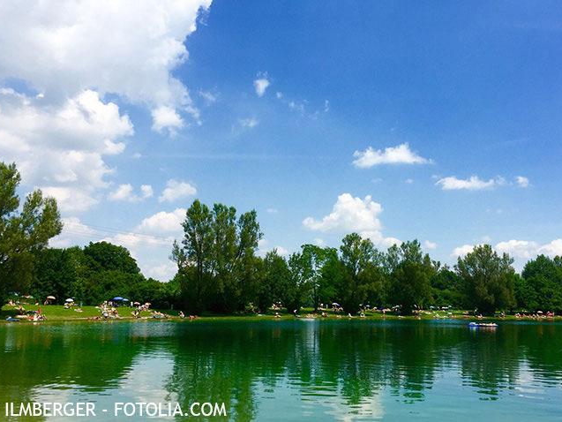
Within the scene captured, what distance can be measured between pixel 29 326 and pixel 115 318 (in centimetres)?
1962

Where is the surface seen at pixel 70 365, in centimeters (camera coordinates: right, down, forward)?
(-1141, 836, 2751)

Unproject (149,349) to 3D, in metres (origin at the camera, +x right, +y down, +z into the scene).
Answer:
(-9.71, 10.24, 37.26)

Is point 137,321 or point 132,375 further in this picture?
point 137,321

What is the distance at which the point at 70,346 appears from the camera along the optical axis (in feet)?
122

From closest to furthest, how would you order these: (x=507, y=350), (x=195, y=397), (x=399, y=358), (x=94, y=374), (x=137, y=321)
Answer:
(x=195, y=397), (x=94, y=374), (x=399, y=358), (x=507, y=350), (x=137, y=321)

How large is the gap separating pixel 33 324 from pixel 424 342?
4589cm

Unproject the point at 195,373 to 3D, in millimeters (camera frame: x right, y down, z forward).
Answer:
(-4368, 8361, 25659)

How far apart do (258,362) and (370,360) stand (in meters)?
7.58

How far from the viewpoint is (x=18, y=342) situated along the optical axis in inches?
1514

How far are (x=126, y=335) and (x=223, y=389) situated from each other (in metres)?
31.4

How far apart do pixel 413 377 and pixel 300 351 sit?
13.3m

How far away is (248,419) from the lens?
53.5ft

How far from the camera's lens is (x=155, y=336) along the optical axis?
49077 millimetres

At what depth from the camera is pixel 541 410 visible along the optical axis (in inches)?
729

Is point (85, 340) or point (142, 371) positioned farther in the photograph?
point (85, 340)

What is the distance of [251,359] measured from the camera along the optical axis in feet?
105

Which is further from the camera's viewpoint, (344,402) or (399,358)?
(399,358)

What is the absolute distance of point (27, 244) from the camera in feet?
218

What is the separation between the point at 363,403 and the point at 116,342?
28425 millimetres

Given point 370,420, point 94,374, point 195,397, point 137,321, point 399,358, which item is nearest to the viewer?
point 370,420

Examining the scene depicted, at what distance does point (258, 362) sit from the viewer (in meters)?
30.8

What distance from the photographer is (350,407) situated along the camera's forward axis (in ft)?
60.3
